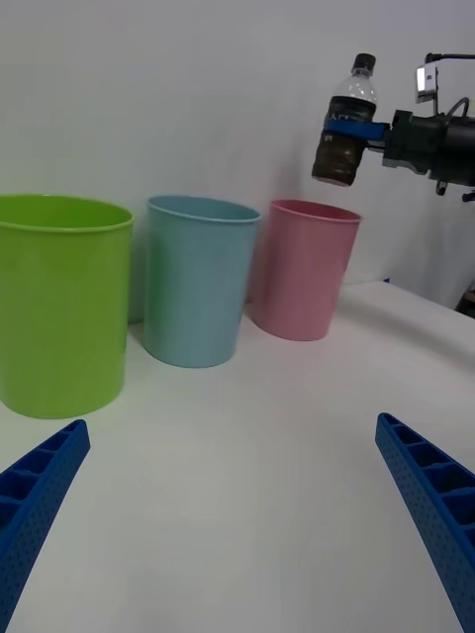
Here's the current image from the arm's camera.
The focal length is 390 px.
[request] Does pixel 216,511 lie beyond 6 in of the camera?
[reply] Yes.
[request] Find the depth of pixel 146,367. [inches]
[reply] Around 20.4 in.
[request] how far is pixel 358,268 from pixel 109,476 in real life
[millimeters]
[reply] Around 763 mm.
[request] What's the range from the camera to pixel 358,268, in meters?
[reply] Around 0.940 m.
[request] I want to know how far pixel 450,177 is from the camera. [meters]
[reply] Around 0.467 m.
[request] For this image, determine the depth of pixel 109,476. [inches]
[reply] Around 14.1 in.
